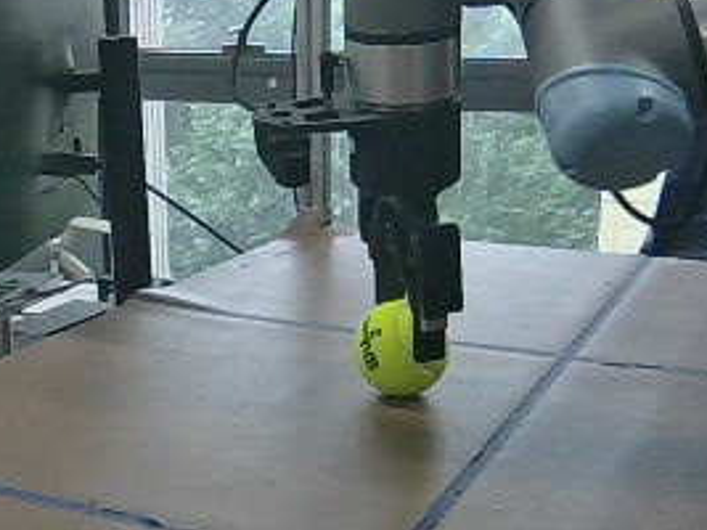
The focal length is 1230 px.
**Question:** What's the distance to point <382, 491> from the camera position? Give it in mm. Answer in JSON.
**Answer:** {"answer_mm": 710}

**Question:** Depth of point <287, 295> minus depth of point <422, 420>? Give it in mm. Answer in JSON.
**Answer:** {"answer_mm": 332}

**Question:** Would you say point <356, 494> lies more than 300 mm from where the camera is? Answer in JSON.
**Answer:** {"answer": true}

**Question:** Find the depth of point <443, 112>. Give it in mm. Answer in JSON.
**Answer:** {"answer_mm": 754}

**Question:** How far is point <239, 457> from me, looking through this camera? Give it in mm. Answer in JSON.
**Answer:** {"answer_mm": 757}

**Question:** What's the range from the camera to point <422, 75>? Give it in mm. Answer in JSON.
**Answer:** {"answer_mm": 741}

